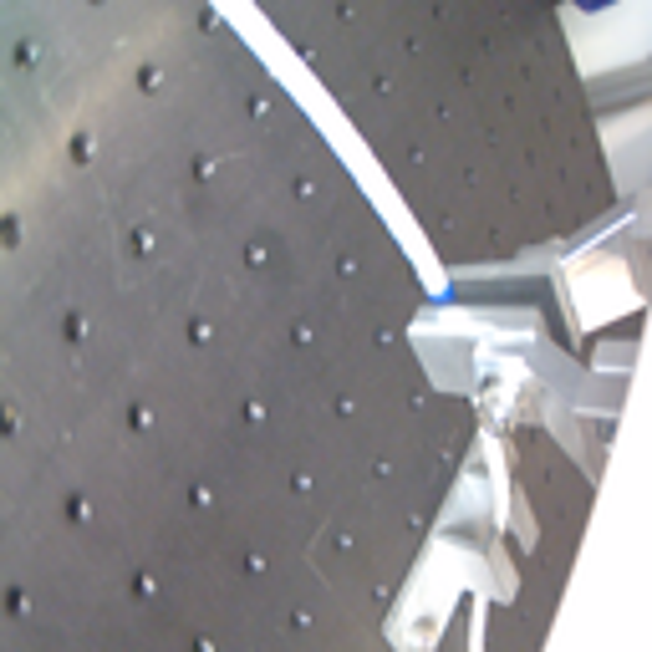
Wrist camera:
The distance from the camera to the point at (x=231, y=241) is 0.15m.
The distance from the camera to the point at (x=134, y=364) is 0.13m.
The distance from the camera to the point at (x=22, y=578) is 0.11m.
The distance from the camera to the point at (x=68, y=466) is 0.12m.
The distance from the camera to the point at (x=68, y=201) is 0.12m.
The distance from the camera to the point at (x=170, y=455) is 0.14m.
